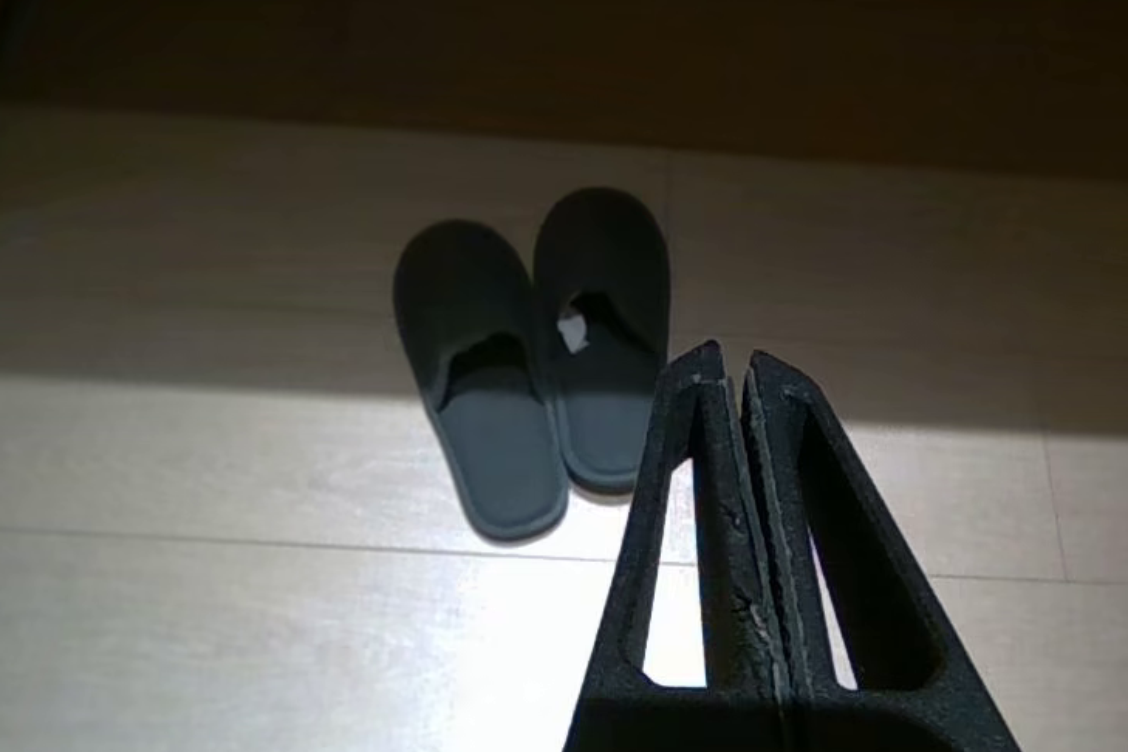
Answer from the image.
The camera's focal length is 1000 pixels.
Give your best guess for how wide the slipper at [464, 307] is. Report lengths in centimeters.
9.1 cm.

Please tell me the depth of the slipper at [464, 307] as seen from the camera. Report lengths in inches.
29.7 in.

